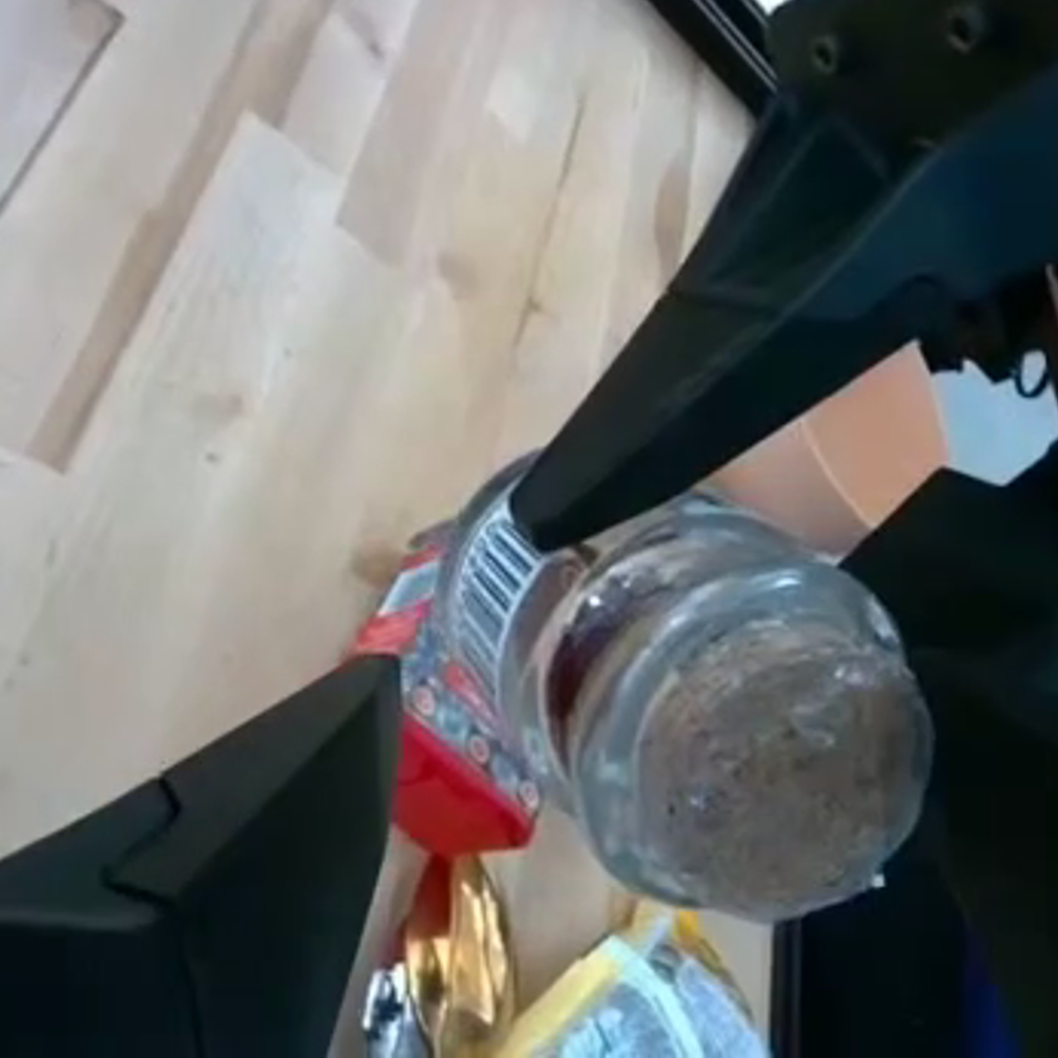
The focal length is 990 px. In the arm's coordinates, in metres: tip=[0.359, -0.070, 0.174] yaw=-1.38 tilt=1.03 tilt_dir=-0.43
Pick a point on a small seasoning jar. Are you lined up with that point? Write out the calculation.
Small seasoning jar: pixel (683, 655)
Going straight down, the gripper lands at: (656, 689)
Gap right in the image ≈ -0.015 m (as if seen from straight overhead; perspective puts the point's pixel right of the landing spot)
Gap up in the image ≈ -0.001 m
Image right, in the arm's axes = (cos(yaw), sin(yaw)) = (cos(-1.38), sin(-1.38)) = (0.190, -0.982)
Image up, in the arm's axes = (-sin(yaw), cos(yaw)) = (0.982, 0.190)
Move = gap right · image right + gap up · image up = -0.015 · (0.190, -0.982) + (-0.001) · (0.982, 0.190) = (-0.004, 0.015) m
New position = tip + move = (0.359, -0.070) + (-0.004, 0.015) = (0.355, -0.055) m
Distance to move = √((-0.004)² + 0.015²) = 0.016 m
Lined up (within 0.02 m)? 0.016 < 0.02, so yes
